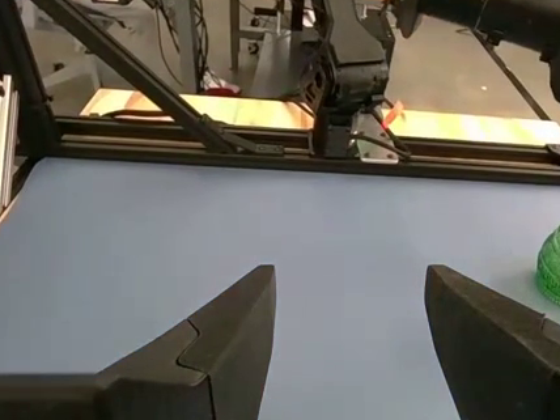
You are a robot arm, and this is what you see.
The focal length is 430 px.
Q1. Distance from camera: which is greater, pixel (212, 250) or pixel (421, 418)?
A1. Pixel (212, 250)

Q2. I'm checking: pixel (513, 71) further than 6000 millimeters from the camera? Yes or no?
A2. No

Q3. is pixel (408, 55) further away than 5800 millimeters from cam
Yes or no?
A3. No

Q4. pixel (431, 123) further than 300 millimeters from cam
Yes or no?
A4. Yes

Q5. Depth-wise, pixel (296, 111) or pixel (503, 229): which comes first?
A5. Pixel (503, 229)

